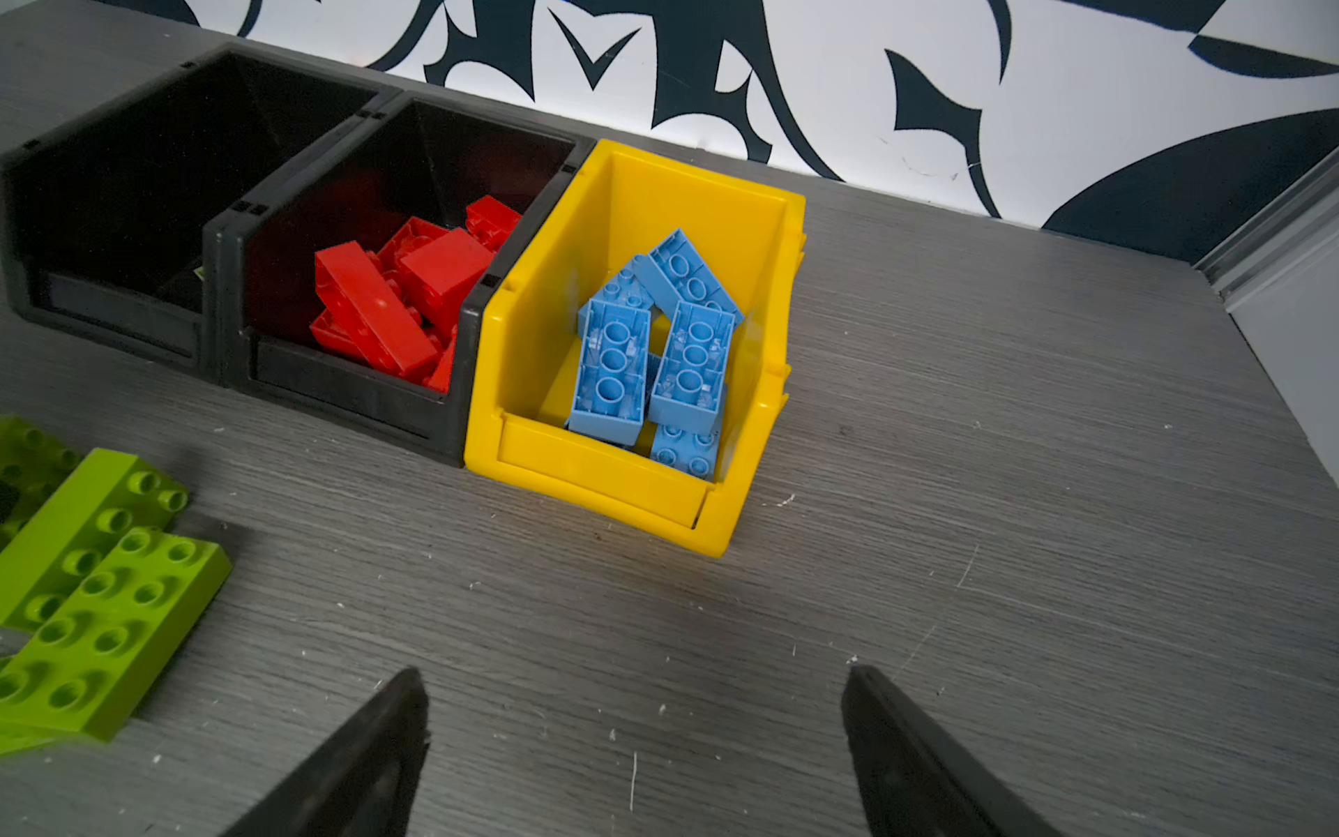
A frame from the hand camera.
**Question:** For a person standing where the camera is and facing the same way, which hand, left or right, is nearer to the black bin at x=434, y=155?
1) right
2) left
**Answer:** 2) left

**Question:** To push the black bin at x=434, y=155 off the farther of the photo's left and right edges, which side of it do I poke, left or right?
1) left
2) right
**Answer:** 1) left

